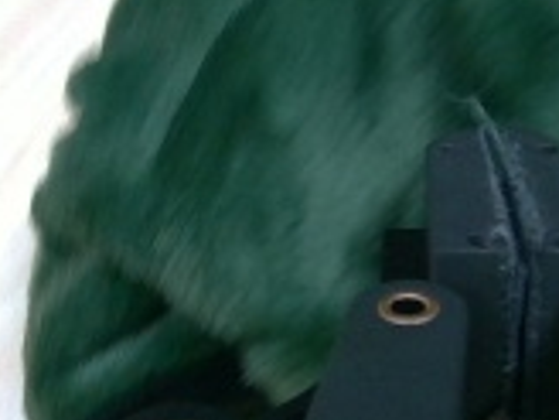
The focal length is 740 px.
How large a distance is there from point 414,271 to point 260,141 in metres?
0.055

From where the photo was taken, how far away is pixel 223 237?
13.2 centimetres

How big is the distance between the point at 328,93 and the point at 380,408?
8.1 centimetres

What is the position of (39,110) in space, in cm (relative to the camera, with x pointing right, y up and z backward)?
(-6.3, 2.7, -21.3)

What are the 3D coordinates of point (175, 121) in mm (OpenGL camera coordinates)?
(-18, 16, -137)

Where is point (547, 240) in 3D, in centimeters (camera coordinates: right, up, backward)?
(2.9, -0.3, -7.7)

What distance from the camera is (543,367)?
77 millimetres

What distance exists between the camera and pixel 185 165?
0.448 feet

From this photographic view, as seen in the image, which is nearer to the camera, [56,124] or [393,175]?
[393,175]

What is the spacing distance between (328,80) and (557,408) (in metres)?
0.074

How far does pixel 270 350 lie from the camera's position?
0.372 feet

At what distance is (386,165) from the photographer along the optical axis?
12.0cm

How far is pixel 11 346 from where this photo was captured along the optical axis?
0.183 meters

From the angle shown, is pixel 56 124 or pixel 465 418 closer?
pixel 465 418

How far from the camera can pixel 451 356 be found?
65 mm

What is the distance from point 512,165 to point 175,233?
66 mm

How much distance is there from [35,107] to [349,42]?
0.111 m

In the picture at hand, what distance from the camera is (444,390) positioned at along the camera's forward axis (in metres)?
0.061

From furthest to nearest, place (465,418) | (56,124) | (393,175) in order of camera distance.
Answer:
(56,124) > (393,175) > (465,418)

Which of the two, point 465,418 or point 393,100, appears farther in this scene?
point 393,100

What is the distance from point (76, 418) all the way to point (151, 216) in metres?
0.036

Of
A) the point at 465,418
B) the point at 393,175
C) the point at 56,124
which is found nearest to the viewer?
the point at 465,418

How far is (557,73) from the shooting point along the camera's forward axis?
10.8cm
